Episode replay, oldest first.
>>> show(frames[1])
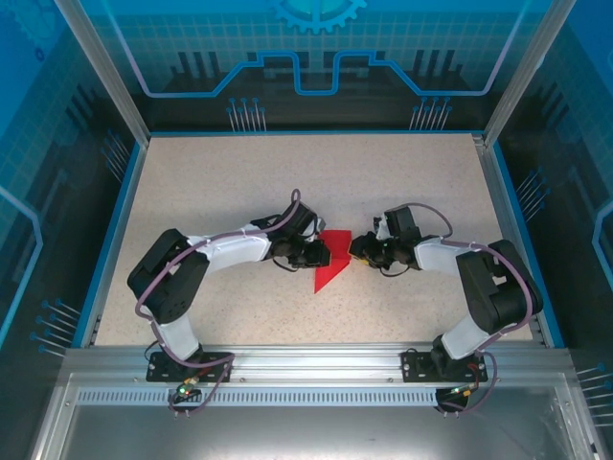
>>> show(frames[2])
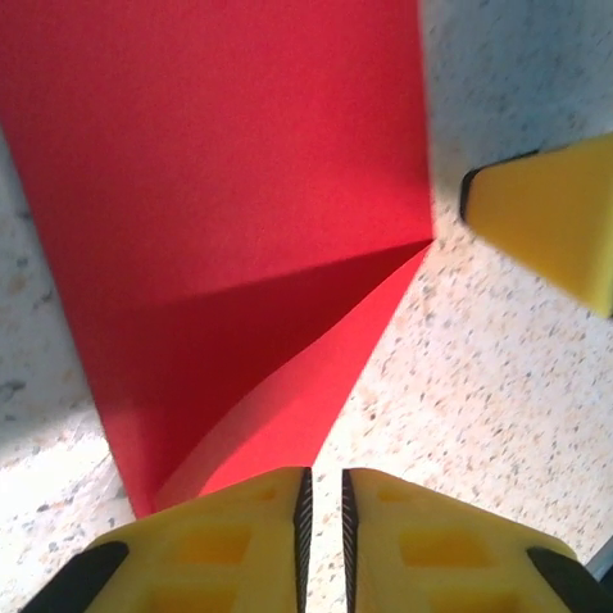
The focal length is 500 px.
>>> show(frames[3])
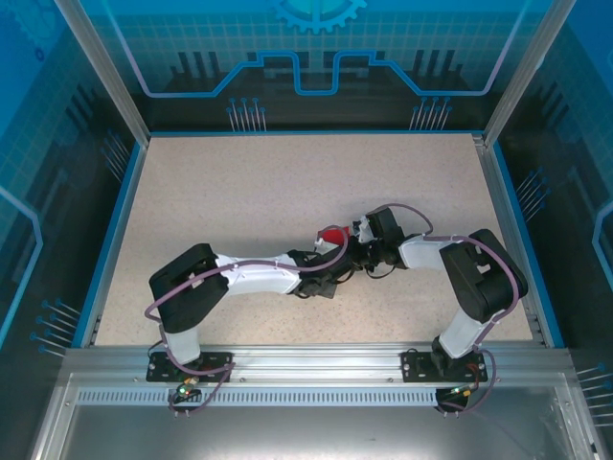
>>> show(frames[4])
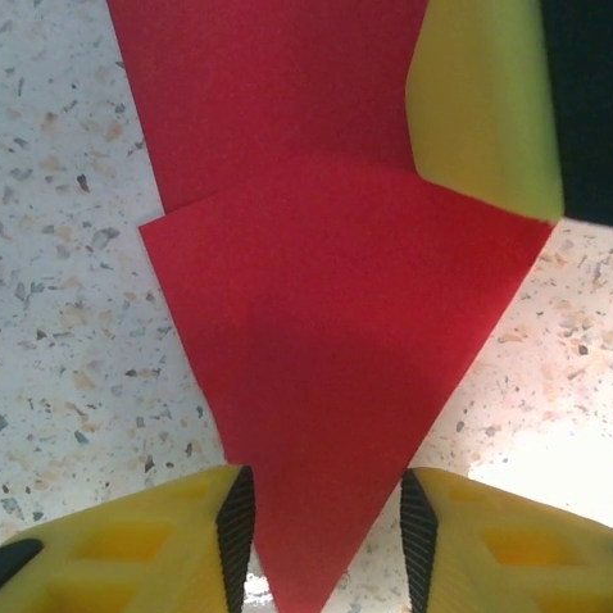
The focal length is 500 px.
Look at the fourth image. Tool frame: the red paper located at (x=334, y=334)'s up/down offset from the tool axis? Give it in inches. up by 0.8
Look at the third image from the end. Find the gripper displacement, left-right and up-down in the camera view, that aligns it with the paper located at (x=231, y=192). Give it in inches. left by 0.9, up by 1.7
